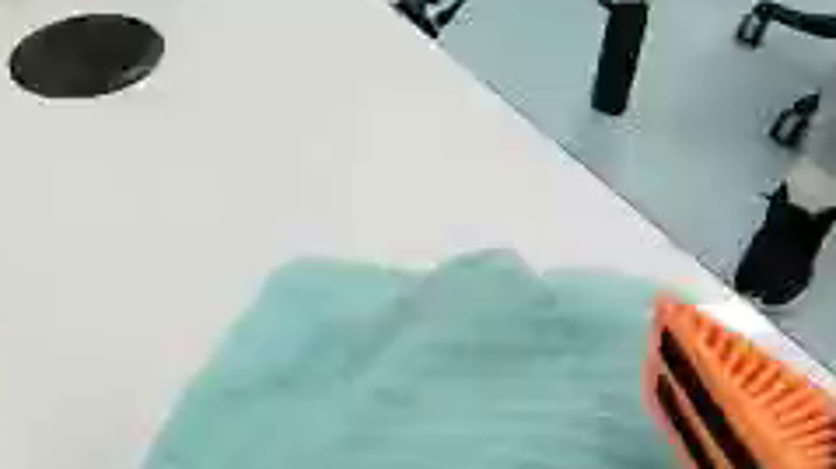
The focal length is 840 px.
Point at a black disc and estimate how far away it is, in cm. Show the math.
Position in the image: (85, 54)
Edge pixels: (12, 56), (162, 56)
Apparent size = 162 − 12 = 150 px
Physical size ≈ 8.9 cm
Distance = focal length × physical size / apparent size = 840 × 8.9 / 150 = 49.8 cm
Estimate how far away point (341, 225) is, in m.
0.386
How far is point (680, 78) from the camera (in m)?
1.839
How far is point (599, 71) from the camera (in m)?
1.705
